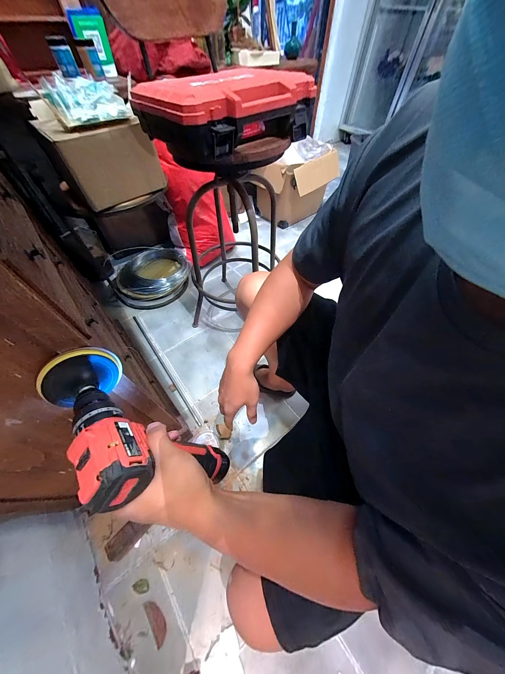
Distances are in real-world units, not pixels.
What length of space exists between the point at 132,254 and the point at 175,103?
1.222m

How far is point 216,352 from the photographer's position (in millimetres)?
1047

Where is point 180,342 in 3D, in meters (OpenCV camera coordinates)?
(-0.347, 0.028, 1.062)

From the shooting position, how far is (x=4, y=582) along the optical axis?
1.347 feet

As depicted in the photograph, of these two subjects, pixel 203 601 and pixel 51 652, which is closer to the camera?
pixel 51 652

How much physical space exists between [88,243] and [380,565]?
62.49 inches

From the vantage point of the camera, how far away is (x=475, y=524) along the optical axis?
15.1 cm

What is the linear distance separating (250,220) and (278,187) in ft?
2.999

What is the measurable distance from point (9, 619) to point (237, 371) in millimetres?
585

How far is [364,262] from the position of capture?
25.2 centimetres

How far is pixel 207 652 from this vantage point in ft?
1.761

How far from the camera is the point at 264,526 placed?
251 millimetres

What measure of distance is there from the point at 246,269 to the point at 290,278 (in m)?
1.030

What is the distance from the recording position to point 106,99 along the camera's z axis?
0.691 meters

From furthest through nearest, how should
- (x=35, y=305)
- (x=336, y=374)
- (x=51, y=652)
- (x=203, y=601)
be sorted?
(x=203, y=601), (x=51, y=652), (x=336, y=374), (x=35, y=305)

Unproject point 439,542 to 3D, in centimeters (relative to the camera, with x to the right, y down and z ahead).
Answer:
(14.1, 15.6, 16.7)

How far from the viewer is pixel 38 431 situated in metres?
0.353

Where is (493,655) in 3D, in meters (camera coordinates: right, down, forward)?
(0.168, 0.222, 0.154)

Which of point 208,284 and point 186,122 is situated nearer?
point 186,122

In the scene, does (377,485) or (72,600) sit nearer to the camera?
(377,485)

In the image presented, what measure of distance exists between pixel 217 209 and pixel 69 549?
1.474 m

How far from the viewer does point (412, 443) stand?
199 millimetres

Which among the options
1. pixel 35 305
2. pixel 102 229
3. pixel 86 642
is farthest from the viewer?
pixel 102 229
